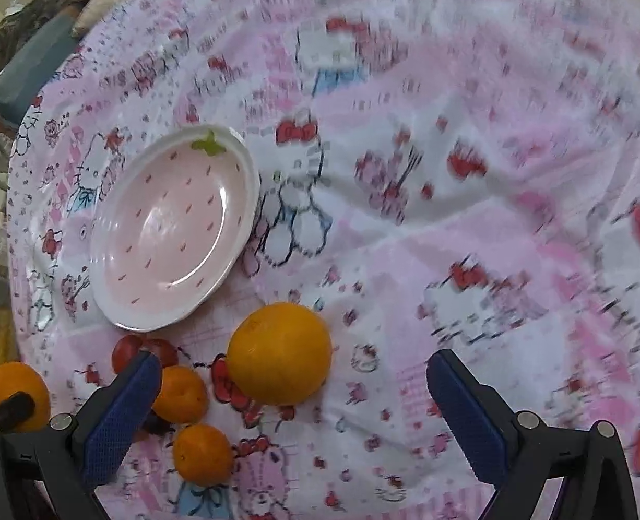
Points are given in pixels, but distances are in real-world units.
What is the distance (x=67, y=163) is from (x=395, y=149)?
44.0 cm

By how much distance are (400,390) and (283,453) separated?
0.08 metres

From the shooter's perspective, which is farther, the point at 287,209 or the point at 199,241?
the point at 199,241

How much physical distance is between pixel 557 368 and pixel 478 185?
12.7cm

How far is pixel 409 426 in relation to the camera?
0.16 metres

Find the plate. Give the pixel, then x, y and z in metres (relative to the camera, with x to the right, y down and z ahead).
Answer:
(175, 233), at (-0.130, -0.024, 0.270)

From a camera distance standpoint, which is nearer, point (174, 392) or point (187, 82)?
point (174, 392)

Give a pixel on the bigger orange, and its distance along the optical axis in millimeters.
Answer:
(279, 353), 162 millimeters

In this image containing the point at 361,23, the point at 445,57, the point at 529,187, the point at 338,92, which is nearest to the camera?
the point at 529,187

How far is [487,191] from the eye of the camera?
19.2 centimetres

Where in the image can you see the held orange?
(14, 376)

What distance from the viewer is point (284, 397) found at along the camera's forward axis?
166 millimetres

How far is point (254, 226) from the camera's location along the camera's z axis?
0.24 metres

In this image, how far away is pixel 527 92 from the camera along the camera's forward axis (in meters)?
0.19

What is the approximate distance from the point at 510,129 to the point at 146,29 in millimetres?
558

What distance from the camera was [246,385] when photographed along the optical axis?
17.1cm

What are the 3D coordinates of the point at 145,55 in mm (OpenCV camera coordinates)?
(-257, -313, 363)

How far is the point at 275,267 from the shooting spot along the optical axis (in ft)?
0.71

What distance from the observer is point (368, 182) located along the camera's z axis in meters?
0.22

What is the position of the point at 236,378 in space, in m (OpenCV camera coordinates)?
(-0.047, 0.069, 0.174)
